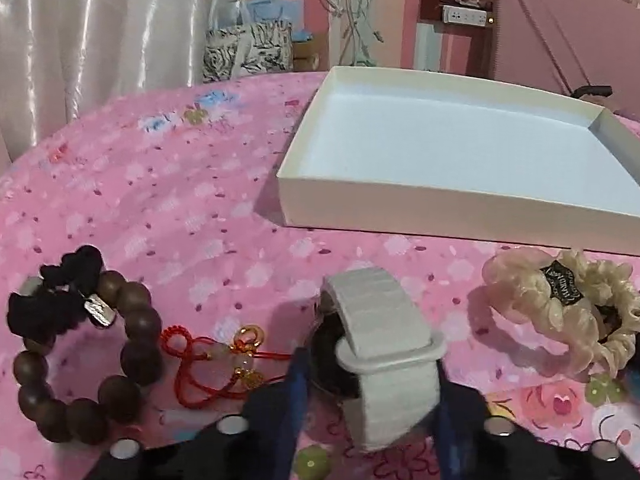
* **the white-strapped watch at [388, 345] measured width:** 3.0 cm
* **the black scrunchie at [53, 311] distance from viewpoint:** 13.0 cm
* **the white-strapped watch at [388, 345] depth estimate:** 9.4 cm
